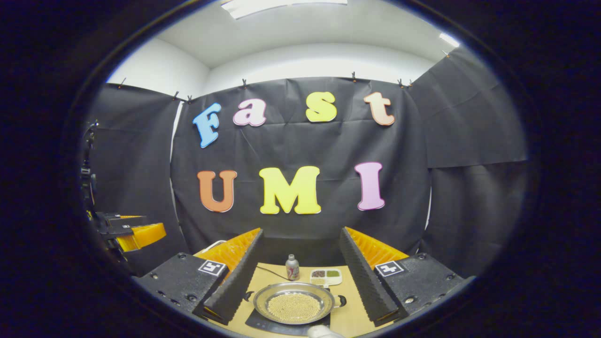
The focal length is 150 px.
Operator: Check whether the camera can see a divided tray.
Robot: Yes.
